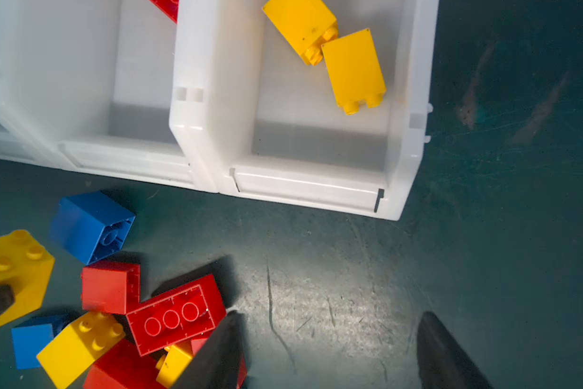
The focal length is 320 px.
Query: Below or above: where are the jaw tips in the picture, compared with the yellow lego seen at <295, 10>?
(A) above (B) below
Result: (B)
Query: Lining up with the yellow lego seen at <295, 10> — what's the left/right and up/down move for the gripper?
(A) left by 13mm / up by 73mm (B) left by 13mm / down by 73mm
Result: (A)
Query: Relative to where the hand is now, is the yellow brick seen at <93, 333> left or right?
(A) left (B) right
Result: (A)
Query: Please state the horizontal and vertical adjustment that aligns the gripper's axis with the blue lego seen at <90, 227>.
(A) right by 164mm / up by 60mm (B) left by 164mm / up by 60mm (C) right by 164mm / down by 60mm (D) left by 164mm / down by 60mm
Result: (D)
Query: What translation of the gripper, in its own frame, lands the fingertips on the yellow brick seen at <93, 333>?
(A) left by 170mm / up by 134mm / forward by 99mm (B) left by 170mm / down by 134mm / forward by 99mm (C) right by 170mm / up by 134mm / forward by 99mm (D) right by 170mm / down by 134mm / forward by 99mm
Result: (B)
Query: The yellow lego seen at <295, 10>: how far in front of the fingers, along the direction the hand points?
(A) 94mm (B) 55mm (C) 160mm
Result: (C)
